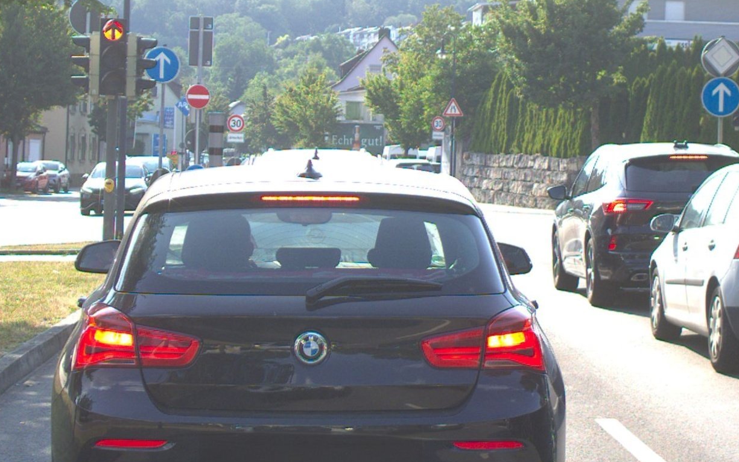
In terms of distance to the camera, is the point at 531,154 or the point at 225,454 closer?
the point at 225,454

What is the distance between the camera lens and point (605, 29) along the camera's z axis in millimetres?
62692

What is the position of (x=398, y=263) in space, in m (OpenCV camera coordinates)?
(0.10, 0.11, 7.01)

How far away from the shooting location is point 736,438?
11.1 metres

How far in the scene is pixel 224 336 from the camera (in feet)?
21.2

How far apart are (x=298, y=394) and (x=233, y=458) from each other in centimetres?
35

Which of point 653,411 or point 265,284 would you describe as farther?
point 653,411

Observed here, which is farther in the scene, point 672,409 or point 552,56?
point 552,56

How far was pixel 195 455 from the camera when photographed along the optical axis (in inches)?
256

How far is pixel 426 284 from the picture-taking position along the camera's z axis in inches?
277

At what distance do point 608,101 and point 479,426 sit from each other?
58.3 meters

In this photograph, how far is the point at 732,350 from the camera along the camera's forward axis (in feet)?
46.9

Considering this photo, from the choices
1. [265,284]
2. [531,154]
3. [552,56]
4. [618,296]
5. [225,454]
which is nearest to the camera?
[225,454]

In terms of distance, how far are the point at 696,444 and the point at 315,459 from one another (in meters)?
4.72

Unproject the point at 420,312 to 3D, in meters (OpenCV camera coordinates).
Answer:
(0.16, 0.25, 6.54)

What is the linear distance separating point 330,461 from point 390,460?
0.67 feet

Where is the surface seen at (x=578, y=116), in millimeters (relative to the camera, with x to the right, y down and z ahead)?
(7059, -3877, 70129)

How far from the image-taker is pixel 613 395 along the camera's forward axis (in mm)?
12983

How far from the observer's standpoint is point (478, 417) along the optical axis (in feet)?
21.5

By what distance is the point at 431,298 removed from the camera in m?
6.66

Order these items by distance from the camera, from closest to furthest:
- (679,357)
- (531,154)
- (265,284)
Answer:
(265,284) < (679,357) < (531,154)

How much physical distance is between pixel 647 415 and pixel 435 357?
18.9 ft

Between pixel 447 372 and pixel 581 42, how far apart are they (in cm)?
5711
